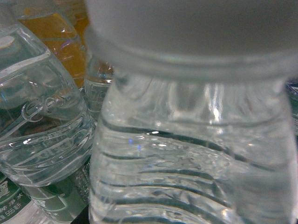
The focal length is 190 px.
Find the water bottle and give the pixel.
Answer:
[191,158]

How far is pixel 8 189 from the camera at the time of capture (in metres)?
0.135
